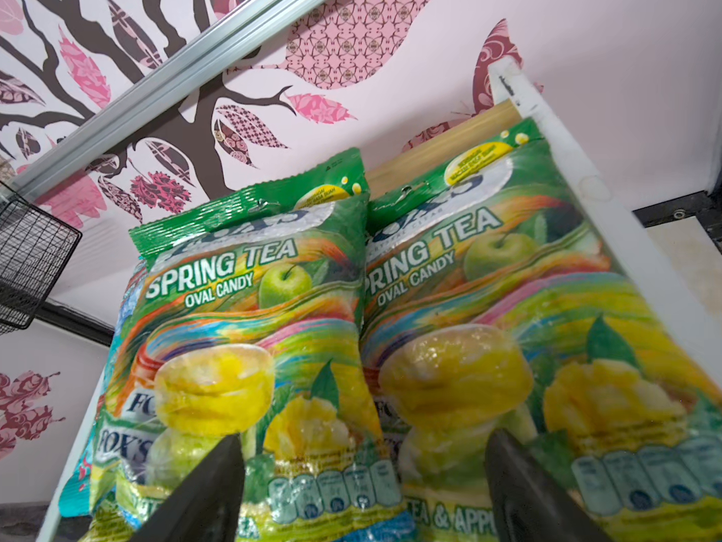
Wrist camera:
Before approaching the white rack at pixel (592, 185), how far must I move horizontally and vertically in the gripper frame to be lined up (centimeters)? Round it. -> 9cm to the right; 5cm up.
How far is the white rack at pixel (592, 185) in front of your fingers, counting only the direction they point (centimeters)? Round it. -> 6cm.
